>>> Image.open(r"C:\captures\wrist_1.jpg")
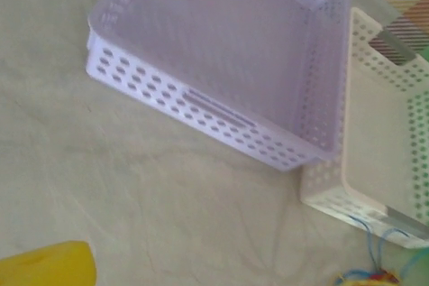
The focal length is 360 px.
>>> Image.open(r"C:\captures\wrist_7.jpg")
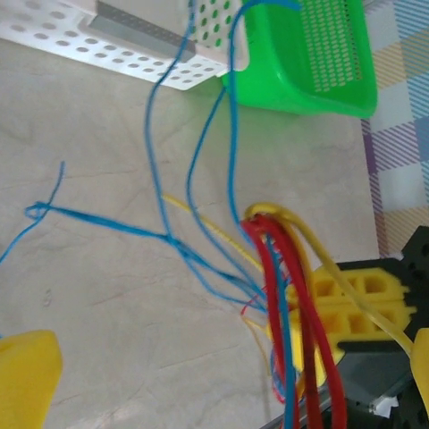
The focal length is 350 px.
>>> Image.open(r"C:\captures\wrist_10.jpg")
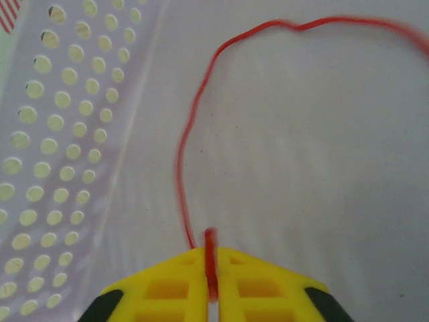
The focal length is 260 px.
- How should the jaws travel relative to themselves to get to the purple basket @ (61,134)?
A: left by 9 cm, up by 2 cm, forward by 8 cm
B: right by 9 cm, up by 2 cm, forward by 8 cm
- A: left by 9 cm, up by 2 cm, forward by 8 cm
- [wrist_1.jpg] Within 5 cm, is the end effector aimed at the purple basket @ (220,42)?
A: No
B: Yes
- A: No
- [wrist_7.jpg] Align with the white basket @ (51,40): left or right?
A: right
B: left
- B: left
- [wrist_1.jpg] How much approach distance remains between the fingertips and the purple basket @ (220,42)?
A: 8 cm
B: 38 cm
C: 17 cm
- B: 38 cm
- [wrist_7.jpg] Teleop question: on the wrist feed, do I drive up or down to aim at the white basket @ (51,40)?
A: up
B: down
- A: up
